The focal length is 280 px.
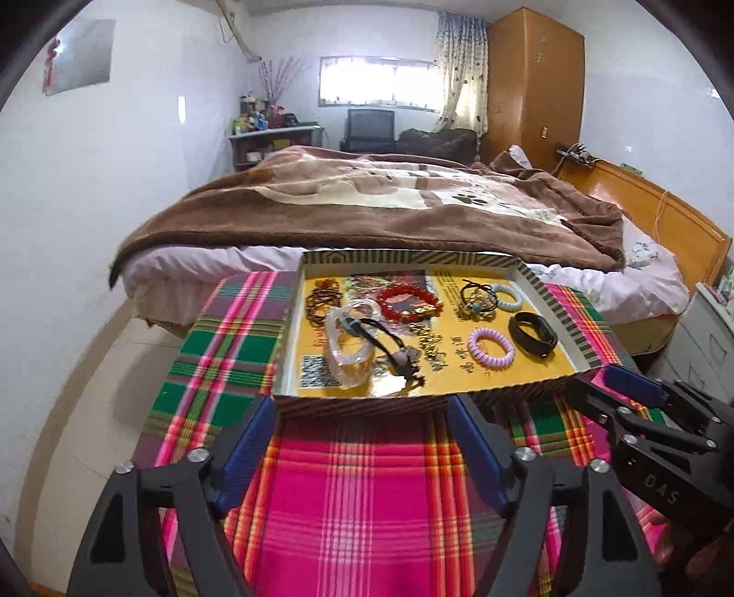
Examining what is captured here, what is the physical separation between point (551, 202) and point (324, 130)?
203.2cm

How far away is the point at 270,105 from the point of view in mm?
1934

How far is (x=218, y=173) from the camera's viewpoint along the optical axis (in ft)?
5.79

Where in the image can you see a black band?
[532,333]

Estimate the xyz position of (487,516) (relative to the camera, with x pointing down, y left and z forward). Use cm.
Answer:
(14.2, -9.0, 15.4)

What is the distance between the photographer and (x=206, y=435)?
0.20 m

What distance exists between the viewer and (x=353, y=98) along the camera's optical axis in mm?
2034

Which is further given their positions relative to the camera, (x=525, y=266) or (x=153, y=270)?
(x=153, y=270)

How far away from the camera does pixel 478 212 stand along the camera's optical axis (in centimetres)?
80.8

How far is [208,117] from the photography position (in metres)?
1.44

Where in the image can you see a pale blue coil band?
(507, 297)

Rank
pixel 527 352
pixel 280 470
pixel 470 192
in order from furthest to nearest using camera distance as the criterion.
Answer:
pixel 470 192 → pixel 527 352 → pixel 280 470

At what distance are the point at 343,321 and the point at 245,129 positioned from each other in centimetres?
250.6

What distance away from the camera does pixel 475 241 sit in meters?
0.61

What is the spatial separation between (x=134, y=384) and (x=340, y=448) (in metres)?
1.04

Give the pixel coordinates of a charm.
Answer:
(390, 345)

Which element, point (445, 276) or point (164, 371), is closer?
point (445, 276)

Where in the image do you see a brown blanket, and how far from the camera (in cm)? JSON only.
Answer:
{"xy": [390, 207], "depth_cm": 76.0}

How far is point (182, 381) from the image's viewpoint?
23.5 centimetres

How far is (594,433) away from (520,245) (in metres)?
0.60

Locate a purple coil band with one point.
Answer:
(490, 348)

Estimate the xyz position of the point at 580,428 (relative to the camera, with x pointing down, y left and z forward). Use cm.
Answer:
(10.6, -21.4, 20.3)

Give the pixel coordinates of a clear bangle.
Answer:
(349, 340)
